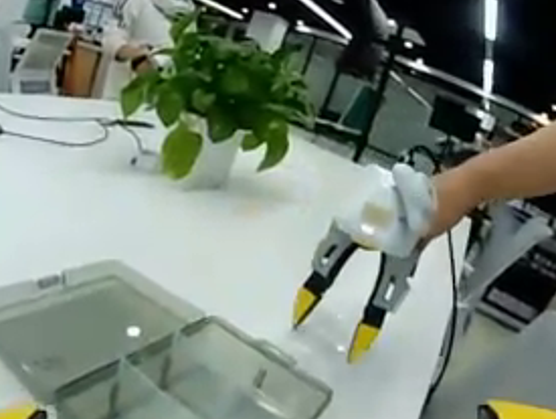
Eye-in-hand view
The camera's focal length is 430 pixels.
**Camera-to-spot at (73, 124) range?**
35.4in

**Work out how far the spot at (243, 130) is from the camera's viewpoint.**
29.4in

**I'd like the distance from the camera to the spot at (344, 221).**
13.7in

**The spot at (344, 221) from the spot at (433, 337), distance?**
11.8in

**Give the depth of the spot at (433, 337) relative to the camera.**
21.3in

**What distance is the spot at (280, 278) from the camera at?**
21.7in

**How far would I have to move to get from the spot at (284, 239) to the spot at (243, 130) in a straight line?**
8.3in

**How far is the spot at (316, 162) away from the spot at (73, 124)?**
34.9in

